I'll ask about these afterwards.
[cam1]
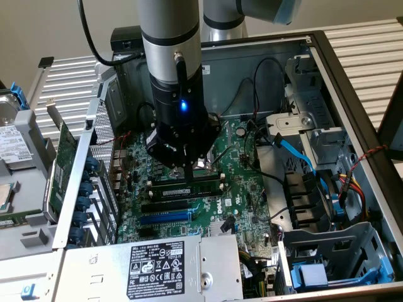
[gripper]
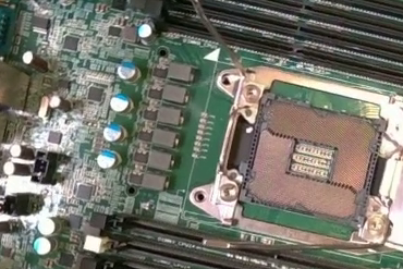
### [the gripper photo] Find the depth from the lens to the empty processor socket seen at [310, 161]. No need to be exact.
20cm

